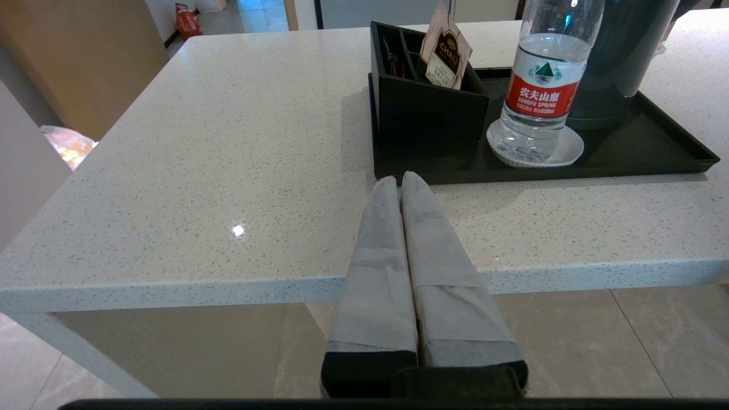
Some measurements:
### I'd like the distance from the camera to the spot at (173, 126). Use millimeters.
About 489 millimeters

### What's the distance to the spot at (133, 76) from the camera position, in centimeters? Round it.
About 220 centimeters

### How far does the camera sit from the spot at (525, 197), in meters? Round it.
About 0.37 meters

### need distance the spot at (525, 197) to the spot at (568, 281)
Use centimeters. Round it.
About 9 centimeters

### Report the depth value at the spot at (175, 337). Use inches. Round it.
About 22 inches

